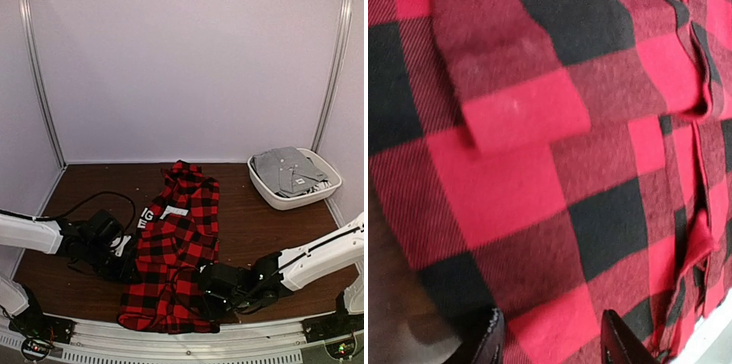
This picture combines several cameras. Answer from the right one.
in gripper frame, up/down to the cloth at pixel (550, 190)? Tell me briefly.

Shift 1.9 in up to line up.

What forward advance puts the fingertips level with the cloth at pixel (550, 190)? Tell me briefly.

Looks like 0.8 in.

